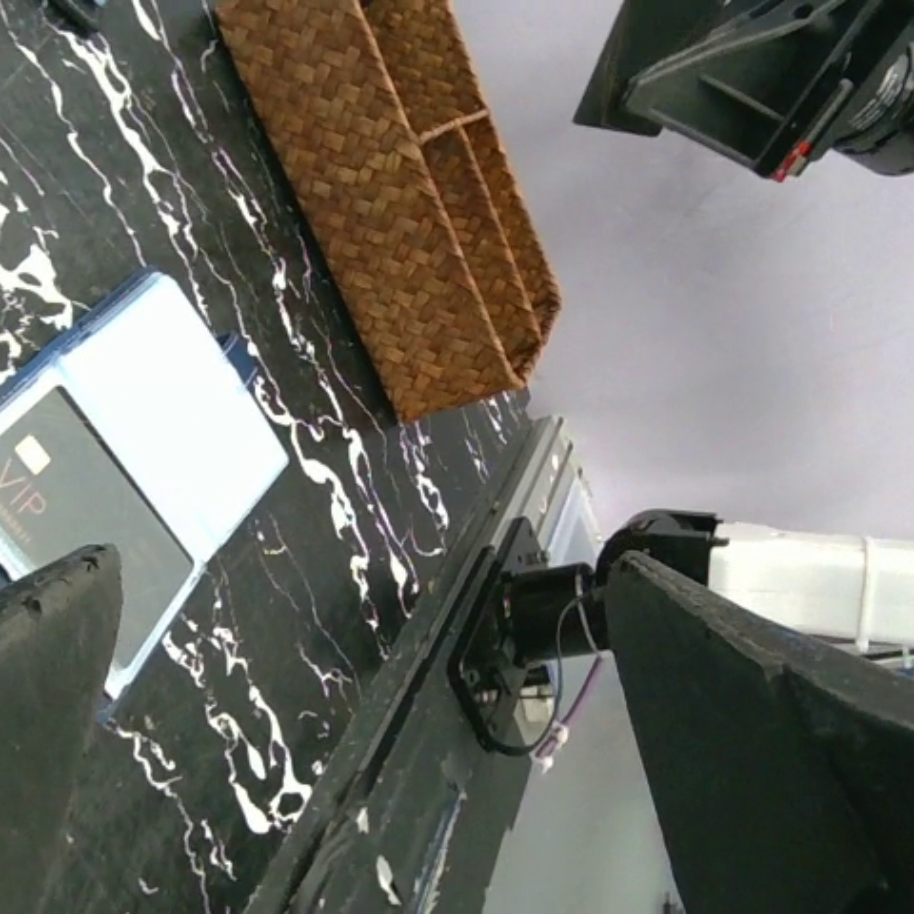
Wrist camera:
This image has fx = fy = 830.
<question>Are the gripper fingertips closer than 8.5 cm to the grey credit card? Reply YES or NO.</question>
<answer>NO</answer>
